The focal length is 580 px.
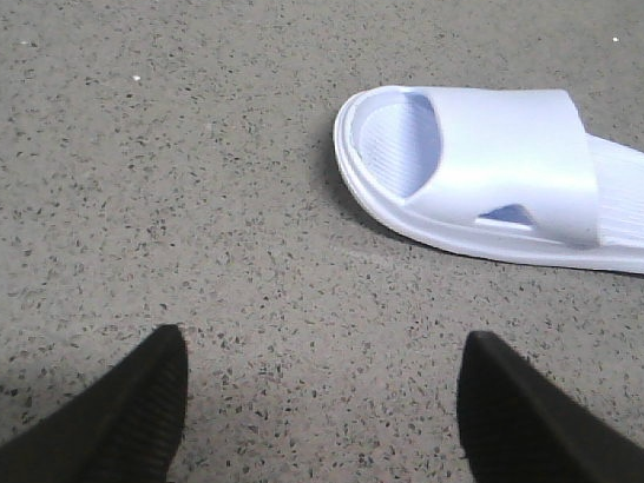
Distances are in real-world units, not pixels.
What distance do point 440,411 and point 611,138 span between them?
253 millimetres

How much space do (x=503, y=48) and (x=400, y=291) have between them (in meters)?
0.230

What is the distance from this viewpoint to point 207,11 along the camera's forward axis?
0.332 meters

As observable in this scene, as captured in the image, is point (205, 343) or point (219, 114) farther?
point (219, 114)

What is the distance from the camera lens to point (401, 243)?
29.5 centimetres

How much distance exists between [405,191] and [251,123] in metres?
0.090

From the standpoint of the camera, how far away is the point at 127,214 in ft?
0.833

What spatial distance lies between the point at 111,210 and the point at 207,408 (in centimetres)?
9.4

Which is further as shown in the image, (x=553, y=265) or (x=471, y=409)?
(x=553, y=265)

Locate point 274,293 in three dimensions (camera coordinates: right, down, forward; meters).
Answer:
(-0.021, 0.023, 0.258)

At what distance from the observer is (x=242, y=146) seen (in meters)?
0.293

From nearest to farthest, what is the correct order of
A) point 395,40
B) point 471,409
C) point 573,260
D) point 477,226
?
point 471,409
point 477,226
point 573,260
point 395,40

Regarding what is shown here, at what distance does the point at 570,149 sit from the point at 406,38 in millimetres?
148

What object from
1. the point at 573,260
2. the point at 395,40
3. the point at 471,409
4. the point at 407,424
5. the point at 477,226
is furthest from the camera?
the point at 395,40

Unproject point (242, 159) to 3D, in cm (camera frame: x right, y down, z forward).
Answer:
(-4.0, -4.1, 28.9)

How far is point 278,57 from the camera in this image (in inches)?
13.13

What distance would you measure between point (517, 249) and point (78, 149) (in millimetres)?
217

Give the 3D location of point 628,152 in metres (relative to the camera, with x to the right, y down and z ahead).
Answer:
(0.187, -0.054, 0.352)

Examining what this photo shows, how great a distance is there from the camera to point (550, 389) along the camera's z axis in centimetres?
9.3

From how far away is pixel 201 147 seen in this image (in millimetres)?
284

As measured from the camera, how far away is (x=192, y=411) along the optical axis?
0.735ft

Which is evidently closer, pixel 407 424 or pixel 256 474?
pixel 256 474

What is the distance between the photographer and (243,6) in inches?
13.57
